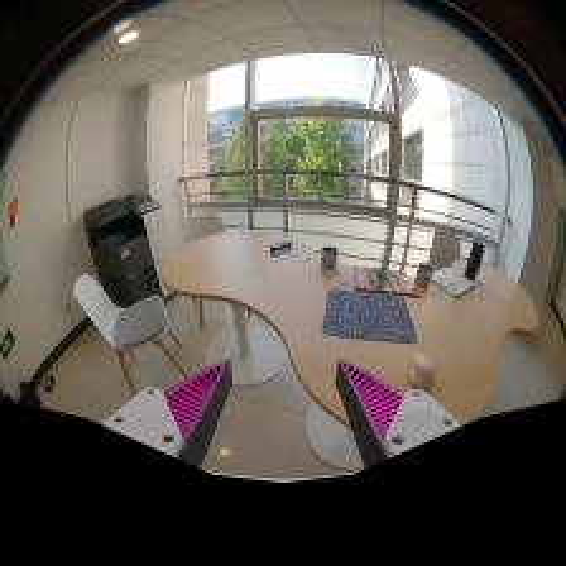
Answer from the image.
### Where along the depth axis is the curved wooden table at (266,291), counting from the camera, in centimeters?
81.2 centimeters, roughly.

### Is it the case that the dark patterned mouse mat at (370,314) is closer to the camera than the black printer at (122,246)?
yep

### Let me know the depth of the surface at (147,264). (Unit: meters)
It's about 1.694 meters away.

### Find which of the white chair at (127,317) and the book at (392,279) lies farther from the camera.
The white chair, by depth.

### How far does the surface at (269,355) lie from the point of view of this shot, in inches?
It's 57.1 inches away.

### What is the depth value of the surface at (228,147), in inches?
It's 87.7 inches away.

